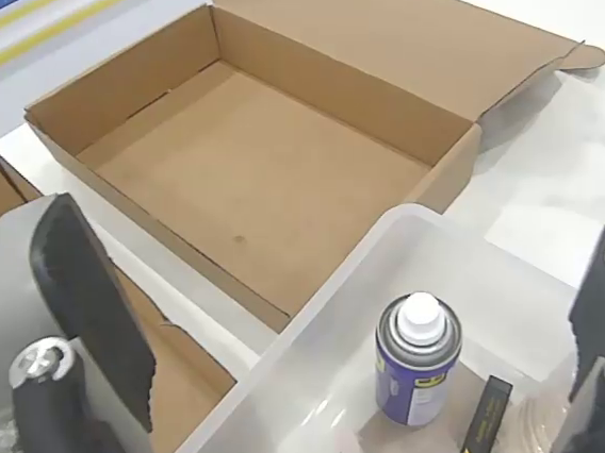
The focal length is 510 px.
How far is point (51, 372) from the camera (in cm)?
8.2
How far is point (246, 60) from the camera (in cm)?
53.8
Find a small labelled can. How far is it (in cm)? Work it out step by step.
Pixel: (418, 330)
Endpoints: (376, 347), (451, 369)
Apparent size = sqrt((451 - 376)^2 + (369 - 347)^2) = 78 px
Real size ≈ 3.6 cm
Depth = focal length * real size / apparent size = 510 * 3.6 / 78 = 23.5 cm
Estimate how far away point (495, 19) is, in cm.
59.6
